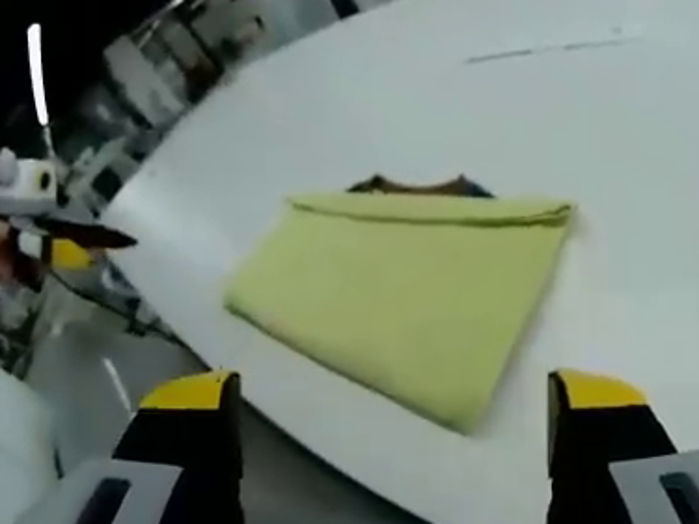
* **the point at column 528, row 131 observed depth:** 37.6 centimetres
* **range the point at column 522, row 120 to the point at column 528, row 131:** 2.4 centimetres
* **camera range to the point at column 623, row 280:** 22.8 centimetres
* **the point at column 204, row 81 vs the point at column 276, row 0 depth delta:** 215.6 centimetres
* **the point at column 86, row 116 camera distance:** 435.9 centimetres
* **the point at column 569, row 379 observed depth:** 9.4 centimetres
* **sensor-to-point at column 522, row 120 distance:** 39.2 centimetres
